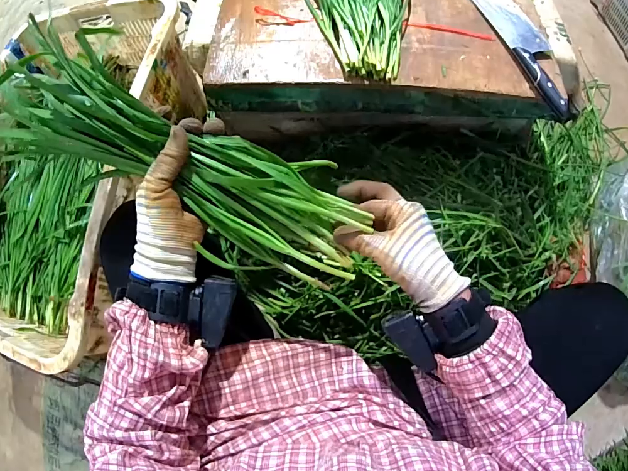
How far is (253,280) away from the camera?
2.418 feet

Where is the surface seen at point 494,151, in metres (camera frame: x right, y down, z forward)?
(0.350, -0.157, 0.676)

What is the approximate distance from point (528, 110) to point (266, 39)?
18.92 inches

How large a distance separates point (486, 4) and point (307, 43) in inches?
11.98

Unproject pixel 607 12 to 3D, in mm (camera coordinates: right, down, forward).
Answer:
(1059, -766, 902)

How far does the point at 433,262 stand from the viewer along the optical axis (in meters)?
0.342

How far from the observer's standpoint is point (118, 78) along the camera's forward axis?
743mm

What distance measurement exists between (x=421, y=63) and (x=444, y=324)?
0.340 metres

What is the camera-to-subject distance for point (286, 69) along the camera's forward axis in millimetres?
473

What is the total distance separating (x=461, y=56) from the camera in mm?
473

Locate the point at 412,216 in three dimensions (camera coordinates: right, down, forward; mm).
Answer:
(93, -17, 356)

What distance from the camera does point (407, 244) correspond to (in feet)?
1.135

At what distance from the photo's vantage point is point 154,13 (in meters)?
0.597

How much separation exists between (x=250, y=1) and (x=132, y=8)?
0.953 feet

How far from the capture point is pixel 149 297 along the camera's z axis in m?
0.326

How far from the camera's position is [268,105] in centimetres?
66.1

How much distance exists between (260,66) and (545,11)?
52.3 cm
